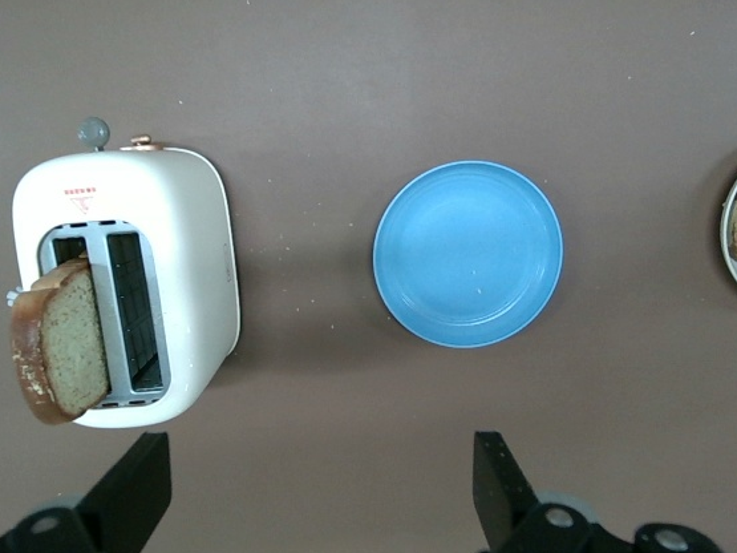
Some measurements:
Suppose the toaster stays put and the gripper edges right from the camera's view. Does the gap between them shrink? Answer in JSON.
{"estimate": "no"}
If the robot shifts sideways to the camera's left, does it go toward or away from the toaster? Answer in JSON.
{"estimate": "toward"}
